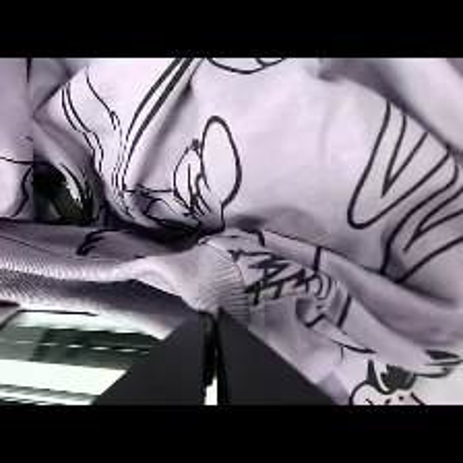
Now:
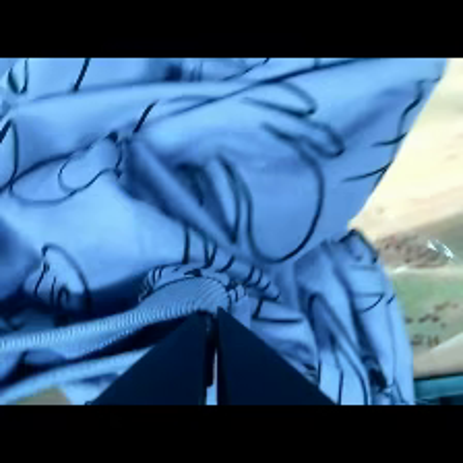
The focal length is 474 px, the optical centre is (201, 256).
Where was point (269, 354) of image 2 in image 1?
on the gripper
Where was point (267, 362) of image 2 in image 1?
on the gripper
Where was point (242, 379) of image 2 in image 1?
on the gripper
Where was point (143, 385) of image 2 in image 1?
on the gripper
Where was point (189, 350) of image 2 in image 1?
on the gripper
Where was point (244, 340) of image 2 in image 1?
on the gripper
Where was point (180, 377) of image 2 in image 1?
on the gripper
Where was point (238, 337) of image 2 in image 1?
on the gripper
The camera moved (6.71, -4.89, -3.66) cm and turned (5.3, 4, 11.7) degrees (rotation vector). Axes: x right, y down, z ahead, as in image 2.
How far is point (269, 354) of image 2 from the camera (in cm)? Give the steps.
Match in image 1: it moves with the camera, so can't triangulate
Depth by eye: about 15.3 cm
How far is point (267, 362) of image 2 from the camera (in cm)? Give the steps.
Match in image 1: it moves with the camera, so can't triangulate
Depth by eye: about 14.6 cm
